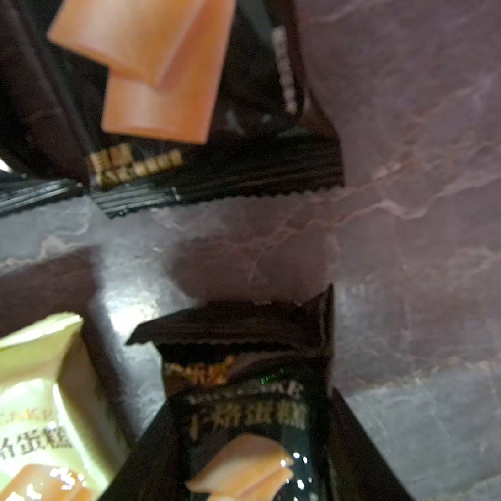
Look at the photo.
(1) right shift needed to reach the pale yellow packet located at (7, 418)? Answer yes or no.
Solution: no
